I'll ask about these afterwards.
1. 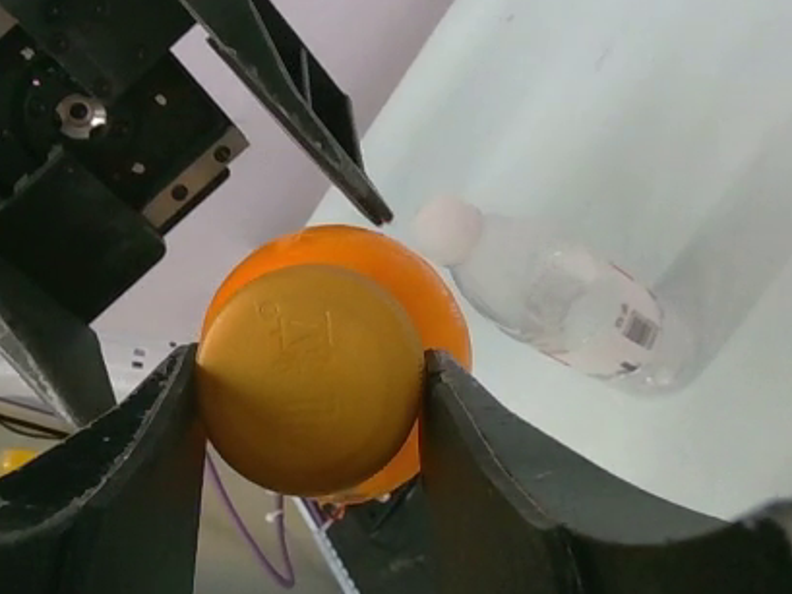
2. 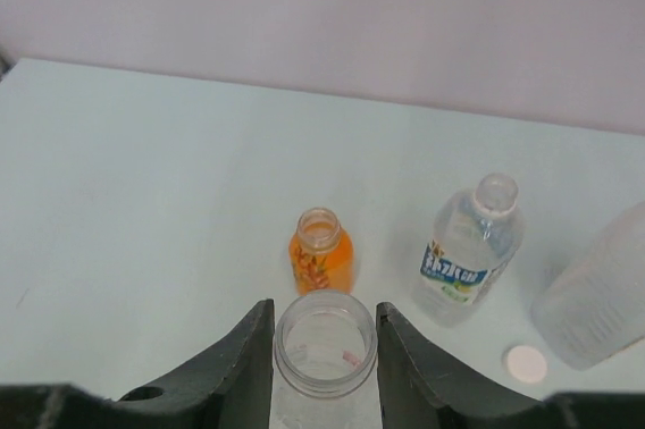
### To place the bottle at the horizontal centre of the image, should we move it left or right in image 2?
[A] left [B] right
[A]

